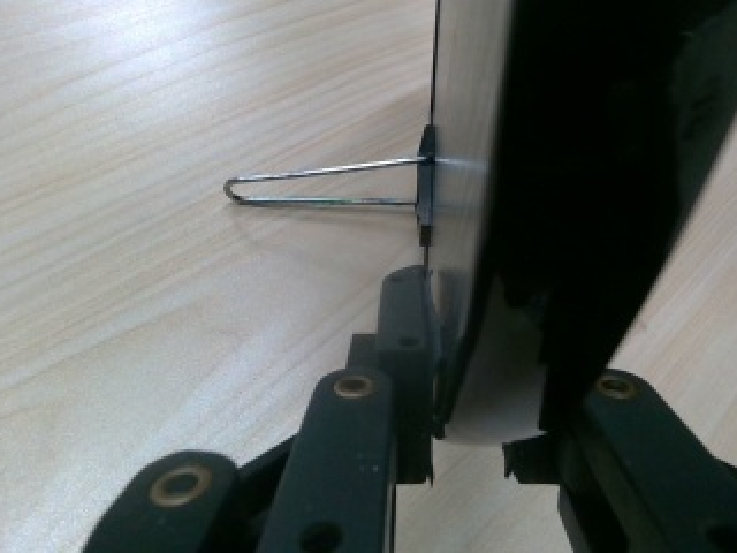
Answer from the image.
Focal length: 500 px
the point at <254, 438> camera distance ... 14.9 centimeters.
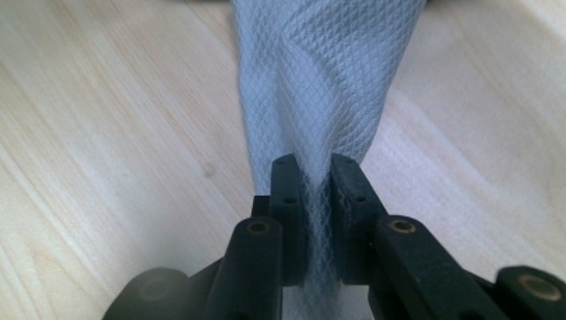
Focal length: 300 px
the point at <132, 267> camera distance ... 12.5 centimeters.
